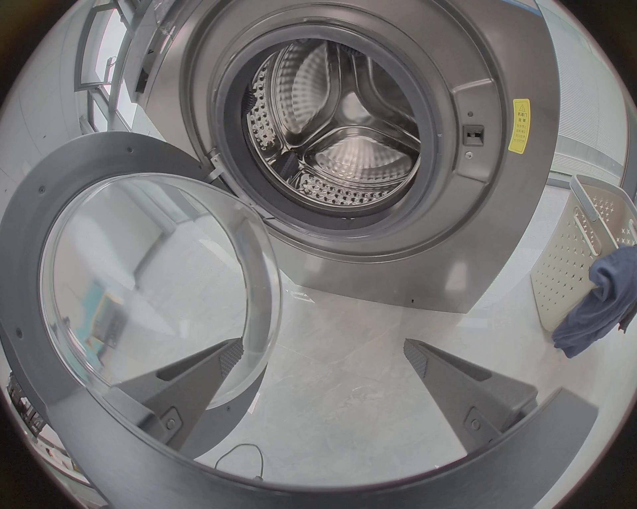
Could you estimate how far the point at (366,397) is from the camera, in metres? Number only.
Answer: 0.362
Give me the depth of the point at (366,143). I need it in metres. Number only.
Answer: 0.403
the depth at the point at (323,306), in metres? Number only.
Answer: 0.594
